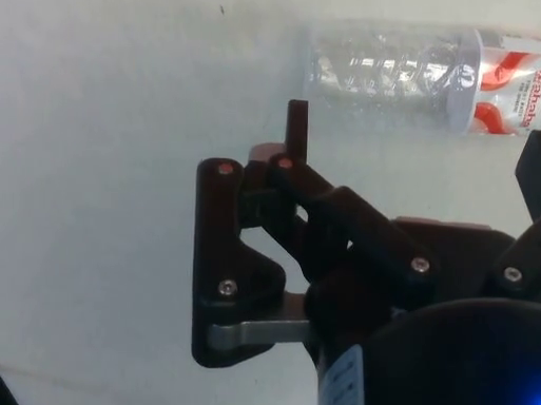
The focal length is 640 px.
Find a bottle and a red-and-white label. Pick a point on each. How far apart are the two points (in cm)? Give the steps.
Bottle: at (465, 79), depth ≈ 39.9 cm
Red-and-white label: at (517, 76), depth ≈ 39.9 cm
Gap in the image plane ≈ 3.2 cm
Depth gap = 39.9 − 39.9 = 0.0 cm
Total distance = √(gap in the image plane² + depth gap²) = √(3.2² + 0.0²) = 3.2 cm
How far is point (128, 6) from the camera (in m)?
0.421
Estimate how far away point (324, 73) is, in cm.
39.4
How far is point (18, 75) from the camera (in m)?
0.445
